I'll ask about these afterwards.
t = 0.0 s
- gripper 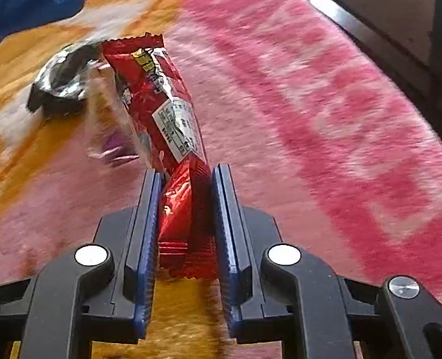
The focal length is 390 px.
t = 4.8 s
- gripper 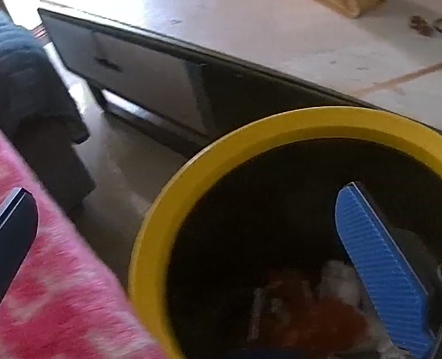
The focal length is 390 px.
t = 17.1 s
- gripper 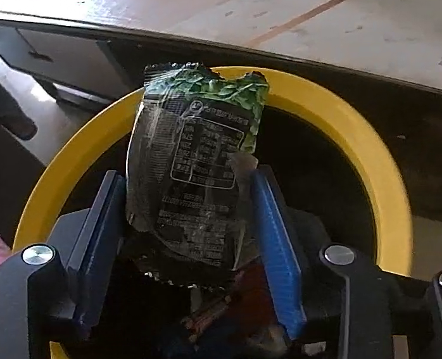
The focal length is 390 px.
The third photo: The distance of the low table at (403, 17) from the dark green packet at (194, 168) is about 36 cm.
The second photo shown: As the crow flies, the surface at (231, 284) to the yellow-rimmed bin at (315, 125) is 21 cm.
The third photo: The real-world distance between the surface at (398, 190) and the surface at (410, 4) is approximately 28 cm.
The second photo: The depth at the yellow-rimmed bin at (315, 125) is 33 cm.
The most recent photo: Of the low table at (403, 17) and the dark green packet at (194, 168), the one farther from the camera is the low table.
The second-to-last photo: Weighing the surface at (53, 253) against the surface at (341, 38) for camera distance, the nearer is the surface at (53, 253).
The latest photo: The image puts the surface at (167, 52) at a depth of 49 cm.
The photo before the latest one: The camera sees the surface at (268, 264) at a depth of 46 cm.
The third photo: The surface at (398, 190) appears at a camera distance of 20 cm.
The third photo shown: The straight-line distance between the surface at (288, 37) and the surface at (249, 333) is 32 cm.
